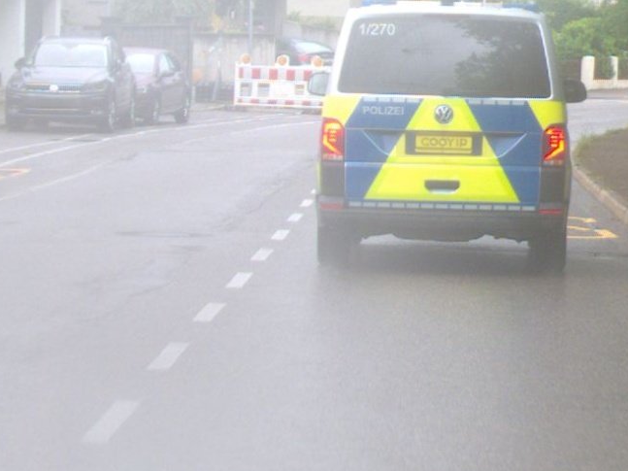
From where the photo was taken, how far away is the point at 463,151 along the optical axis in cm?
2321

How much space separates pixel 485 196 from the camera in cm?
2325

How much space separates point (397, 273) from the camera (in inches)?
930

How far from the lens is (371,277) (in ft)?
76.8

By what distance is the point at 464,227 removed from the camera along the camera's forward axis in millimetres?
23207

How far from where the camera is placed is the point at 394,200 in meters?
23.4
